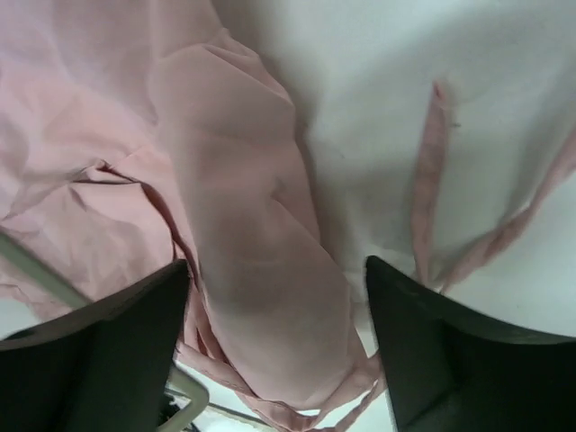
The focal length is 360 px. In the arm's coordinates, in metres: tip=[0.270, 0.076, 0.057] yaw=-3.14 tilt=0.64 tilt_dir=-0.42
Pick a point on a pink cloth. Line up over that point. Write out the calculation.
Pink cloth: pixel (201, 123)
Going straight down, the gripper lands at: (277, 264)
Error right in the image ≈ -0.031 m
Error up in the image ≈ 0.055 m
Image right, in the arm's axes = (cos(yaw), sin(yaw)) = (cos(-3.14), sin(-3.14)) = (-1.000, -0.002)
Image up, in the arm's axes = (-sin(yaw), cos(yaw)) = (0.002, -1.000)
Move = error right * image right + error up * image up = -0.031 * (-1.000, -0.002) + 0.055 * (0.002, -1.000) = (0.031, -0.055) m
Target = tip + move = (0.270, 0.076) + (0.031, -0.055) = (0.301, 0.021) m
Length of the move = sqrt(0.031^2 + (-0.055)^2) = 0.063 m
Lined up to begin with (within 0.02 m)? 0.063 >= 0.02, so no
